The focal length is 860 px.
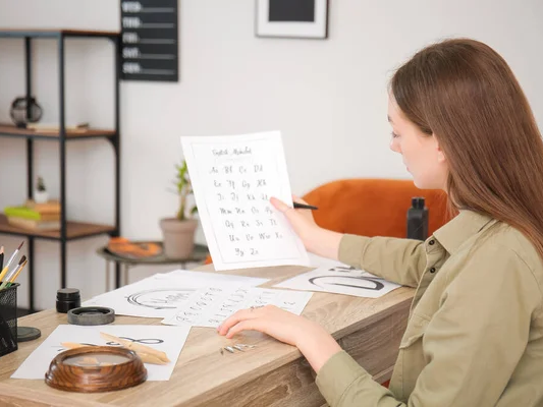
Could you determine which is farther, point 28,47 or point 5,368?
point 28,47

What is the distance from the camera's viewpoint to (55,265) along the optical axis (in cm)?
453

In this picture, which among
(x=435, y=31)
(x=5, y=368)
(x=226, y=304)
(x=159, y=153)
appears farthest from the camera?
(x=159, y=153)

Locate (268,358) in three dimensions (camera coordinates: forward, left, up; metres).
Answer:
(1.52, 0.01, -0.27)

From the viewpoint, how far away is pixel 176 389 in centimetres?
133

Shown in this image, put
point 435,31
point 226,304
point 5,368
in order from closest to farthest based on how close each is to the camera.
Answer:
point 5,368, point 226,304, point 435,31

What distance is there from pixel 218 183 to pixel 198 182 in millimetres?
49

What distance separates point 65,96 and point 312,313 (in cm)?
284

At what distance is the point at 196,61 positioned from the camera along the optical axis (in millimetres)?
3925

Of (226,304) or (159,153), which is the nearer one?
(226,304)

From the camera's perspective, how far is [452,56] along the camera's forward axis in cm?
150

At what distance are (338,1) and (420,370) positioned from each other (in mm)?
2282

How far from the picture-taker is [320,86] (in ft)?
11.8

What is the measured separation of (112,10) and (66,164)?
0.82m

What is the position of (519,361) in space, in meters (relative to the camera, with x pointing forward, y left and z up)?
(1.42, -0.41, -0.26)

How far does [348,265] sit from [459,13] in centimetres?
142

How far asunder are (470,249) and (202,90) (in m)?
2.64

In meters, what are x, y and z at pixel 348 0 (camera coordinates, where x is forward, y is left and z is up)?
(3.49, -0.31, 0.83)

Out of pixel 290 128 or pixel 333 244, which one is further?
pixel 290 128

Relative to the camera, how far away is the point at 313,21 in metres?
3.55

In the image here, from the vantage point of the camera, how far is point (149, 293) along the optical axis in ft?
6.43

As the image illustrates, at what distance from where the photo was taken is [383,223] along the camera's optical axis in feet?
10.9

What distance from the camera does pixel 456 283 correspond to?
139 cm
